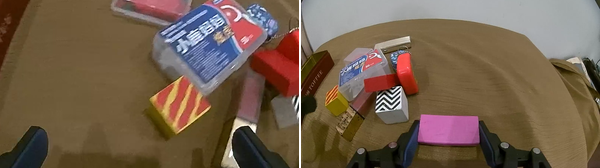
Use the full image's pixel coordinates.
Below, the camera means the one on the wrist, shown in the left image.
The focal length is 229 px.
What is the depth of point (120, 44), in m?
0.201
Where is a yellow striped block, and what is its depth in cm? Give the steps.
Position in the image: (178, 109)
Edges: (163, 89), (190, 124)
Size in the image = √((190 − 163)² + (124 − 89)²) = 44 px
Real size ≈ 2.9 cm
Depth = focal length × real size ÷ size in the image = 229 × 2.9 ÷ 44 = 15.1 cm
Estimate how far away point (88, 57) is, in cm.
19.3
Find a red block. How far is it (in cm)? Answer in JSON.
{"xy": [288, 63], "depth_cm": 16.1}
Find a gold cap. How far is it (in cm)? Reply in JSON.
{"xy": [243, 119], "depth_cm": 15.3}
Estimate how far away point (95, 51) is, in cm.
19.6
